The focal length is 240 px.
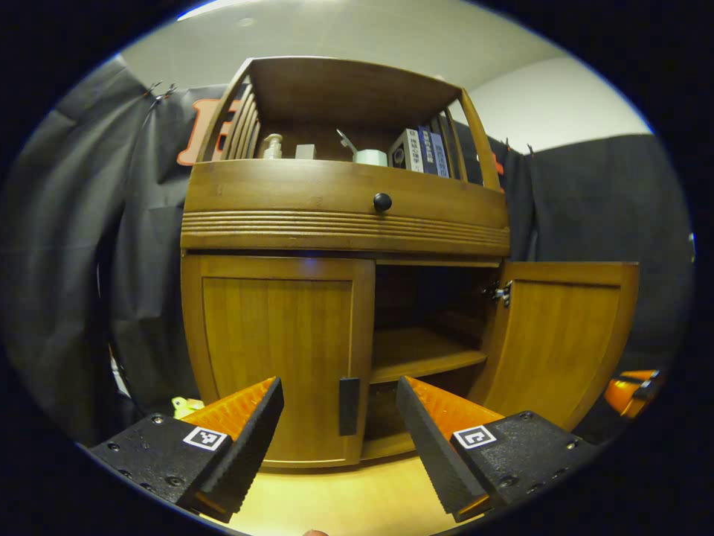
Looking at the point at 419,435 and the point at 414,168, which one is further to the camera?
the point at 414,168

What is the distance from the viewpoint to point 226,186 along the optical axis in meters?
0.277

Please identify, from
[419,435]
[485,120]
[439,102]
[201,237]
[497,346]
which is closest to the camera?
[419,435]

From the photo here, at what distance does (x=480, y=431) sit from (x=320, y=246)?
0.287 metres

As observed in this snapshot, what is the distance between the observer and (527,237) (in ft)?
3.265

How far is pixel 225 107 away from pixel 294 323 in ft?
1.607

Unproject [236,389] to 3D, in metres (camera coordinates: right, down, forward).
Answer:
(-0.192, 0.225, 0.303)

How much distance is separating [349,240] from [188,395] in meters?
0.802

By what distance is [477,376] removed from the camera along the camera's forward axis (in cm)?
43.1

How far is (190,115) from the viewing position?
52.3cm

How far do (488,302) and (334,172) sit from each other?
1.347ft

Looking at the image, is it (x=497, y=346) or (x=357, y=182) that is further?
(x=497, y=346)

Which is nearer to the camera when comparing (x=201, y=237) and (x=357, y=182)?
(x=201, y=237)

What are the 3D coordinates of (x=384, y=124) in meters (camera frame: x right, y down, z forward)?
(0.109, -0.571, 0.695)

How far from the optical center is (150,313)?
484 millimetres

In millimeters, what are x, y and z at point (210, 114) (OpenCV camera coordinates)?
(-505, -629, 552)

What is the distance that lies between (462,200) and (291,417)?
52.2 cm

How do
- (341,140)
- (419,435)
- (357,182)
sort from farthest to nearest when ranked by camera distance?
(341,140) > (357,182) > (419,435)

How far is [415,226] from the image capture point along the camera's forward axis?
0.346 m

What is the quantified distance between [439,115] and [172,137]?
90.0 centimetres

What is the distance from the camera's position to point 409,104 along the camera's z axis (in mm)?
574

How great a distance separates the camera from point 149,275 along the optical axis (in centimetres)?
49.2

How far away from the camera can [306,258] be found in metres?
0.313
